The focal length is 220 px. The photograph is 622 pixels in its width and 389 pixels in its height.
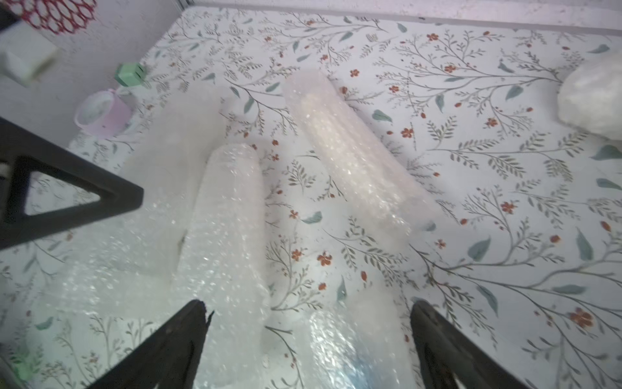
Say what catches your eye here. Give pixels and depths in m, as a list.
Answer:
- flat crinkled length [228, 218]: 0.226 m
- whitish roll [353, 151]: 0.246 m

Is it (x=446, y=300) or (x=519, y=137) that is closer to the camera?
(x=446, y=300)

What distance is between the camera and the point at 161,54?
1.672ft

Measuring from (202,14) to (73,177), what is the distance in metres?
0.602

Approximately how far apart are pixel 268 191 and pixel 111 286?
0.633ft

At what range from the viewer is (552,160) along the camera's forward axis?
10.33 inches

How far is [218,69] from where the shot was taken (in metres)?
0.449

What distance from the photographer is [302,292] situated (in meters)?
0.256

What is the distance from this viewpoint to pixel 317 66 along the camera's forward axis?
15.70 inches

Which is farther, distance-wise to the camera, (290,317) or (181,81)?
(181,81)

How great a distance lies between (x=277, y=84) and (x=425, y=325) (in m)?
0.405

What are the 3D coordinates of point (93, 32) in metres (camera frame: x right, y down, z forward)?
(-0.476, -0.327, 0.481)

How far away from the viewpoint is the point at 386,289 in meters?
0.242

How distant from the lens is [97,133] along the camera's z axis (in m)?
0.413

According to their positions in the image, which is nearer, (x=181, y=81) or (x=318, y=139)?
(x=318, y=139)

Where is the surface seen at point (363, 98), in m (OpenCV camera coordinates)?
(0.090, -0.139, 0.352)

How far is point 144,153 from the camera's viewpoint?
0.277m

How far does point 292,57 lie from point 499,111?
13.76 inches
